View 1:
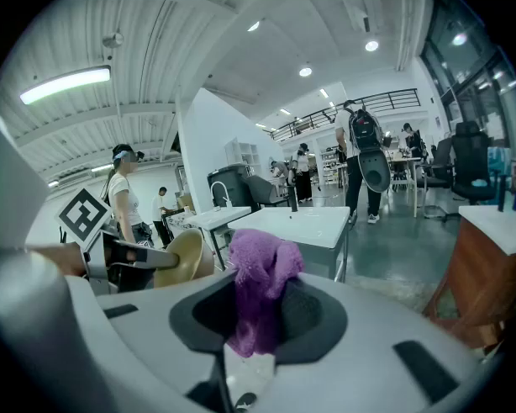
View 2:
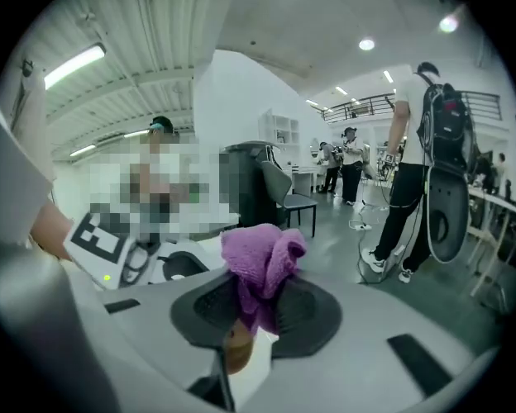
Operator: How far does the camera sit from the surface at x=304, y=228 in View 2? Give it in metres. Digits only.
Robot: 1.50
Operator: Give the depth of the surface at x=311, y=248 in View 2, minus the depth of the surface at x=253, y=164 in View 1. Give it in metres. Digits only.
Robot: -2.11
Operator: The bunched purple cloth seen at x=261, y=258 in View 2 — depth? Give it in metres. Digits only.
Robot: 0.09
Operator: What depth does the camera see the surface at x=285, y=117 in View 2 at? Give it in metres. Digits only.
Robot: 2.20
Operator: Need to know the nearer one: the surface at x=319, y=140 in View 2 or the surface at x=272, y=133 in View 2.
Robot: surface at x=272, y=133 in View 2
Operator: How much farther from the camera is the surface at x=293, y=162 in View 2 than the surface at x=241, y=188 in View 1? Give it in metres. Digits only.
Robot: 0.91
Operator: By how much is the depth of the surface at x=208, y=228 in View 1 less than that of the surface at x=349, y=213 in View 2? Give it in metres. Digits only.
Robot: 0.82
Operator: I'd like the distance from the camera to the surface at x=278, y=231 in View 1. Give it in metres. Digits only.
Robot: 0.56
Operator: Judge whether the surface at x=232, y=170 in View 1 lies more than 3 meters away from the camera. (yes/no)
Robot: No
